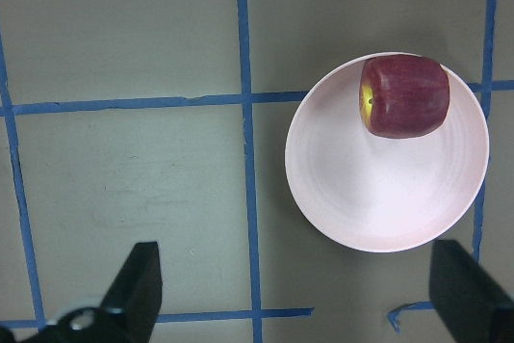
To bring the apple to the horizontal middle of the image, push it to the left.
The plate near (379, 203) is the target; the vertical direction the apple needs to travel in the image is down.
